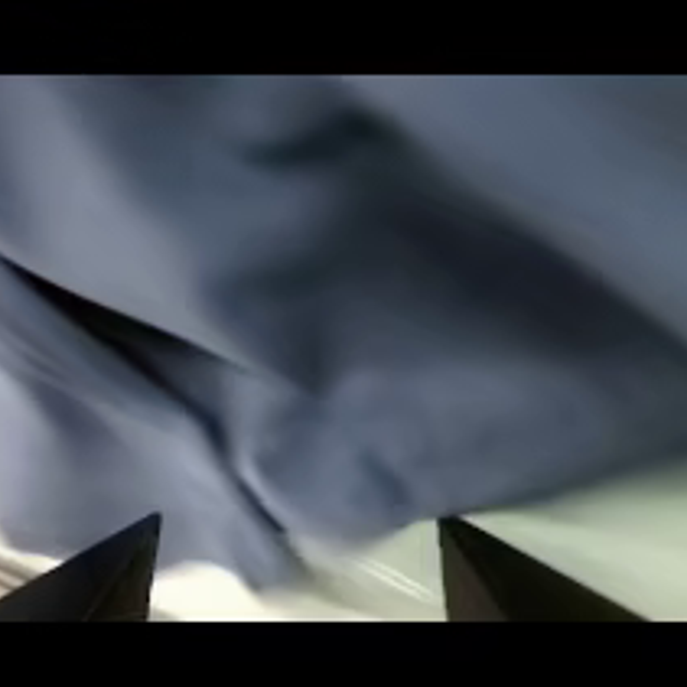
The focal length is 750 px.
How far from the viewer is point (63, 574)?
144 mm

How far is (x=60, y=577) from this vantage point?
14.2cm

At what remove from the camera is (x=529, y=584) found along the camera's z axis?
0.489 ft

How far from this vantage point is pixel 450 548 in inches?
7.19

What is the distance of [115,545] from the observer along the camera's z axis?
163 millimetres

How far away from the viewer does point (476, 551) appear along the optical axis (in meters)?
0.169

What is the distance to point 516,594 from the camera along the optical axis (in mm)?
148

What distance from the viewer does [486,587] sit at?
160 millimetres
